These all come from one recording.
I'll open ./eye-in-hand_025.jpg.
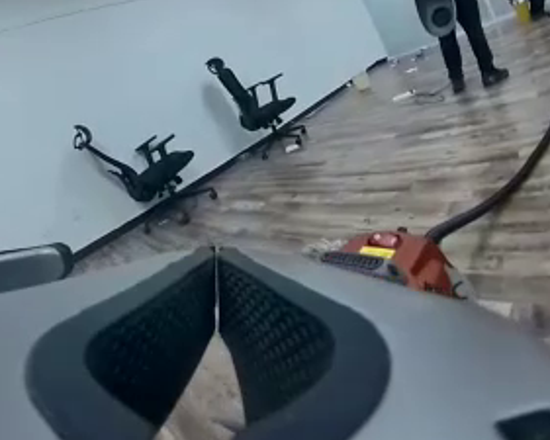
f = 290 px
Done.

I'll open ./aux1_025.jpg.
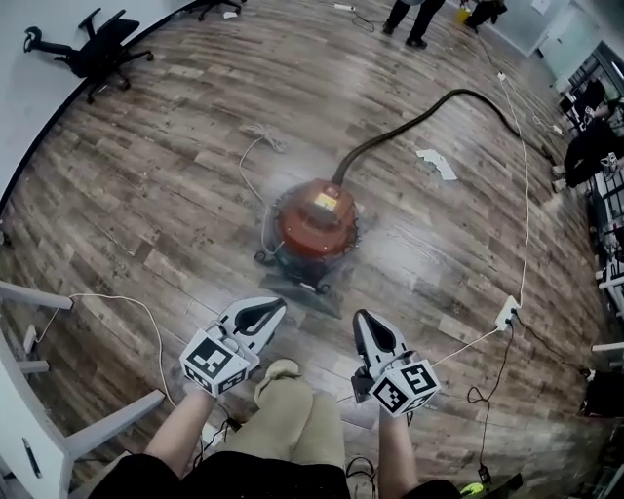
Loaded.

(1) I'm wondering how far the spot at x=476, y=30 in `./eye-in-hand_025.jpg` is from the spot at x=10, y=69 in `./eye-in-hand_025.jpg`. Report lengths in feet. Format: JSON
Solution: {"answer_ft": 13.5}
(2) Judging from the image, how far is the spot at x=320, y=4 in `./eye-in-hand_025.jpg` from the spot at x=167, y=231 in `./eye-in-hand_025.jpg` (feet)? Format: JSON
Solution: {"answer_ft": 15.8}
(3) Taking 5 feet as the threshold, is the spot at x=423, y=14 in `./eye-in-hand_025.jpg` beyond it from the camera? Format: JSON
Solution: {"answer": true}
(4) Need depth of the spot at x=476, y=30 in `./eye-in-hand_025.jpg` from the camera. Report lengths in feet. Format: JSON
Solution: {"answer_ft": 6.5}
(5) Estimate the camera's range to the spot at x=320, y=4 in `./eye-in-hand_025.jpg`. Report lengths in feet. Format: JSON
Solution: {"answer_ft": 14.7}
